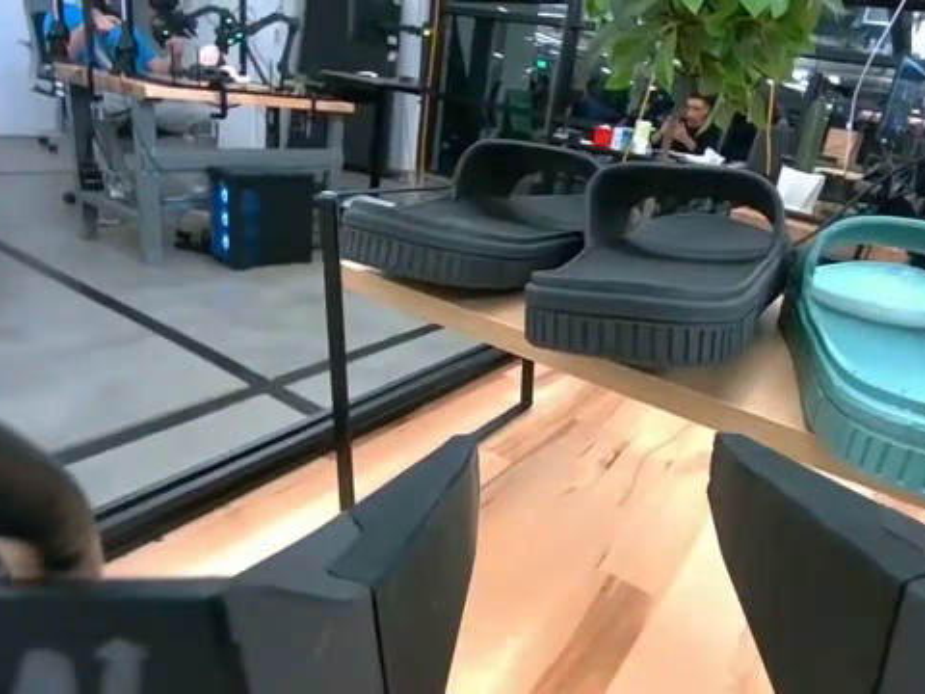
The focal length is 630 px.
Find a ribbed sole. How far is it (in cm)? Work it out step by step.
Position in the image: (656, 346)
Edges: (526, 335), (749, 341)
Size in pixels = sqrt((749 - 526)^2 + (341 - 335)^2) = 223 px
Physical size: about 8.1 cm
Distance from the camera = focal length * physical size / size in pixels = 630 * 8.1 / 223 = 22.9 cm
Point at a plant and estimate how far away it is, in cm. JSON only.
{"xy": [715, 47], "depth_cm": 47.9}
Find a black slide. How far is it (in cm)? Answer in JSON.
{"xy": [471, 240], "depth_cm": 26.0}
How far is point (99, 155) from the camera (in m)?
3.070
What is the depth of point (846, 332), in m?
0.261
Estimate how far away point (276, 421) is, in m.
2.056
